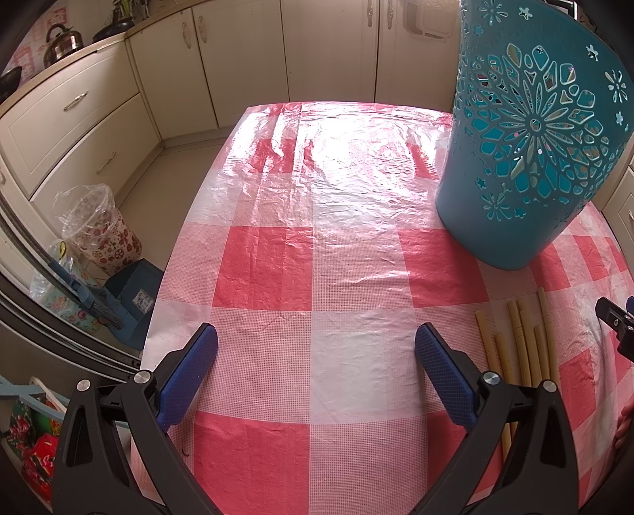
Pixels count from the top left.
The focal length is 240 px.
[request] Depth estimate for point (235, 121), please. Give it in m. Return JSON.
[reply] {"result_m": 0.999}
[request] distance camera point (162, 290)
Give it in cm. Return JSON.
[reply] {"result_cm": 12.4}
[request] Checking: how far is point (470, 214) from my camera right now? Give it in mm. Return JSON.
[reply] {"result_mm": 126}
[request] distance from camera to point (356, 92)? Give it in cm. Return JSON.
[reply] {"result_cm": 86.2}
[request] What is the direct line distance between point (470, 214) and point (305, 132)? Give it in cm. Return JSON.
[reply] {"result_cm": 17.4}
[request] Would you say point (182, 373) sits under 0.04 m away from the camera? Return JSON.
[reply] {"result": false}
